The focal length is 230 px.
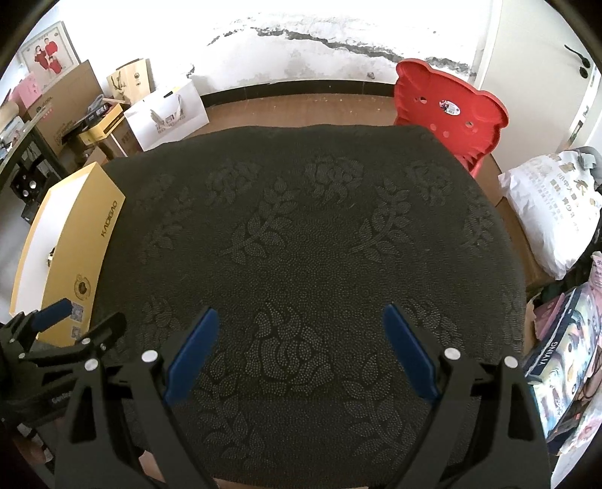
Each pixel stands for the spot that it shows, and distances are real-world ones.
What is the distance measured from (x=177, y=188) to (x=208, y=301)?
21.7 centimetres

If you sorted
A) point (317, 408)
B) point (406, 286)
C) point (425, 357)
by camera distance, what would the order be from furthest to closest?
point (406, 286) → point (317, 408) → point (425, 357)

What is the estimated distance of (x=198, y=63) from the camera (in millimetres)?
1031

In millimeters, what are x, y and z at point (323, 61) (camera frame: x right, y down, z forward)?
(134, -1157, 1098)

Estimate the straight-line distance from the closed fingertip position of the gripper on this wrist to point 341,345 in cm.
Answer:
12.5

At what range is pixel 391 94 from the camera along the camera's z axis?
125.6 cm

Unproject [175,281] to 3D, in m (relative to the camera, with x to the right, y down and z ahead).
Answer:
(-0.168, 0.047, 0.270)

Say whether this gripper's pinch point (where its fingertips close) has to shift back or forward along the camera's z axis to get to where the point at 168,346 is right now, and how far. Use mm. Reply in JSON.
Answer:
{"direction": "back", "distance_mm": 54}

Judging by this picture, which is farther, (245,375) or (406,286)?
(406,286)

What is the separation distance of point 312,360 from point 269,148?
33.8 cm

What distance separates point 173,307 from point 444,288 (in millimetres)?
342

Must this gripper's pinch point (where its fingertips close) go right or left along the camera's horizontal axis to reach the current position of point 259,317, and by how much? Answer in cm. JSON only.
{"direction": "left", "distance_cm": 4.8}

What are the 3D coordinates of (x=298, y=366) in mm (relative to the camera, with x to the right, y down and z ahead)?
(-4, 126, 218)

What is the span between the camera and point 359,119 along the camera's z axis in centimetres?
114.8

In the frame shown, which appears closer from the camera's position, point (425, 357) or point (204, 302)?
point (425, 357)

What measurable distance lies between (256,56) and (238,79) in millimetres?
211

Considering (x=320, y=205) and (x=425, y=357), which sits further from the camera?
(x=320, y=205)

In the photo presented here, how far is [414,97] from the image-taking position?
492 mm

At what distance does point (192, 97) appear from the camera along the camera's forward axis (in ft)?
3.275

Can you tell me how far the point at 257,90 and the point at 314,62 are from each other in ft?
1.409

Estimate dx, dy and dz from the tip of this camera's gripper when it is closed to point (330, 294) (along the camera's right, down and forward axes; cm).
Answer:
(3.1, 1.7, 12.4)

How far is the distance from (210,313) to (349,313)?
17.3cm

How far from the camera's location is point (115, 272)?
0.280 meters

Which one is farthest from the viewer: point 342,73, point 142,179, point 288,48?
point 342,73

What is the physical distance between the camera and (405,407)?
7.30 inches

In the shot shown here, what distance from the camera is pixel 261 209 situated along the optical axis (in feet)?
1.027

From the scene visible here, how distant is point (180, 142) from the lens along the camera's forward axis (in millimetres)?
419
